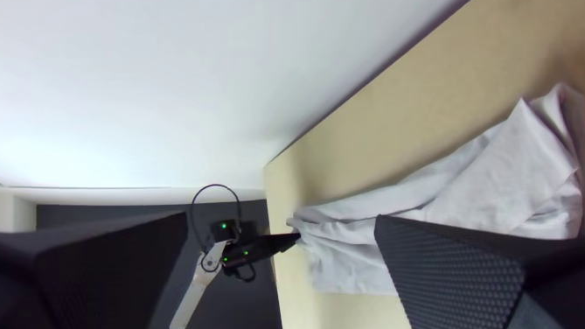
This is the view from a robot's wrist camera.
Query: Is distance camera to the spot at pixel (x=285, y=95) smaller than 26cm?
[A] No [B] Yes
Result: A
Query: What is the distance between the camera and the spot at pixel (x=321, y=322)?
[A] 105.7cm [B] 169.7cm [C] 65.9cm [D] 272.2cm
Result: C
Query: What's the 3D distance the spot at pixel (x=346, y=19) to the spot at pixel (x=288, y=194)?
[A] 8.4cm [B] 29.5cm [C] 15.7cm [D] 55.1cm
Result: D
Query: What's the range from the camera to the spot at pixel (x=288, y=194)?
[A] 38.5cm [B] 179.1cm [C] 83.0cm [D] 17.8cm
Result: C
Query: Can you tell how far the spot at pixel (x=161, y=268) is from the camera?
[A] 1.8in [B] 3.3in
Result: B
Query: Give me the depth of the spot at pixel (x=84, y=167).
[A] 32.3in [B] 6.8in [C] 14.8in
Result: A
